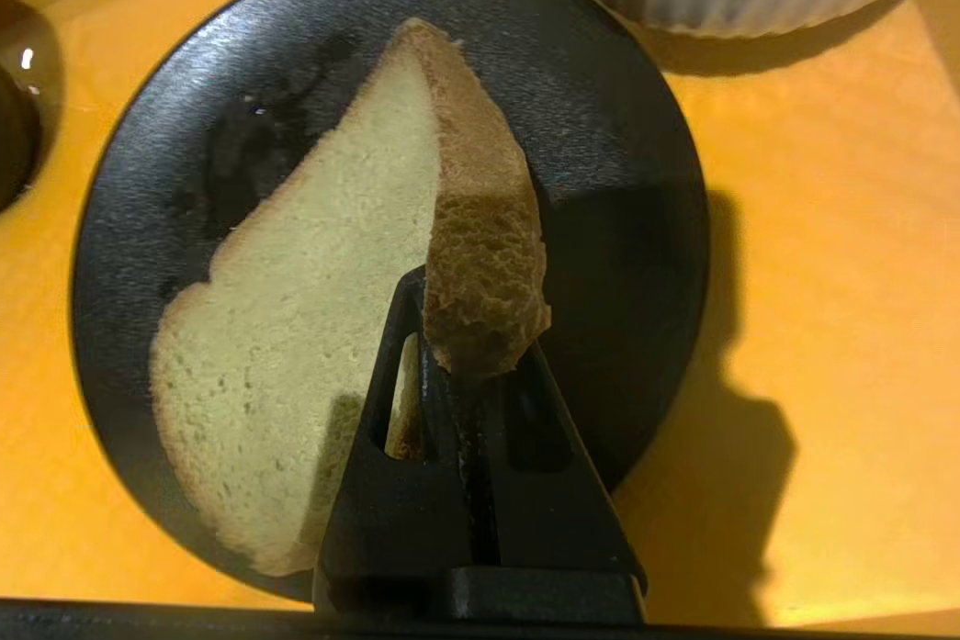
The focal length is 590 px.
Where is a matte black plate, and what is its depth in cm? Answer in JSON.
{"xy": [239, 102], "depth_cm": 19.7}
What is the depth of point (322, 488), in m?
0.14
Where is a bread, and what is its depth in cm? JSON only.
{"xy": [267, 339], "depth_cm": 15.0}
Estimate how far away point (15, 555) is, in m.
0.21
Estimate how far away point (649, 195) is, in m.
0.15
